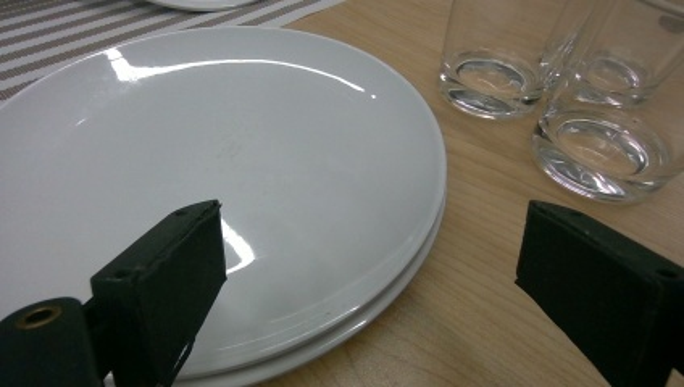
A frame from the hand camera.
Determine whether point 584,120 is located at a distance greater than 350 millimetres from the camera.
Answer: no
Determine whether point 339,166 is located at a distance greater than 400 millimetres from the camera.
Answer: no
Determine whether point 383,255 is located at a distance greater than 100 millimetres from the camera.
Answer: yes
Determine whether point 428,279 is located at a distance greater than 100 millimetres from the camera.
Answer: yes
